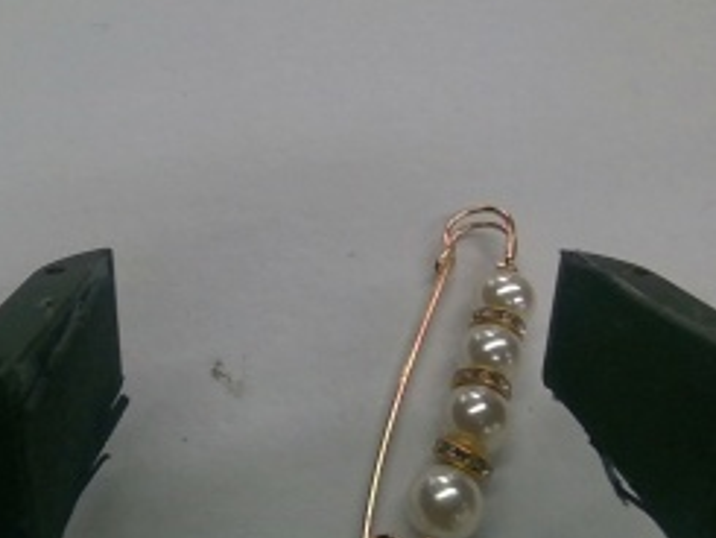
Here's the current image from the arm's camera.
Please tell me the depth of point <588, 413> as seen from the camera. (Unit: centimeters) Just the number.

9.0

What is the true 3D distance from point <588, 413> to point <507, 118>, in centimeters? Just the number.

9.1

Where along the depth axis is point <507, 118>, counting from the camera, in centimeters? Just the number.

16.2

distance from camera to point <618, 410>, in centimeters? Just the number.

8.5

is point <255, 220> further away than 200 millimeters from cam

No

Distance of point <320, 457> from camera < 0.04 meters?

No

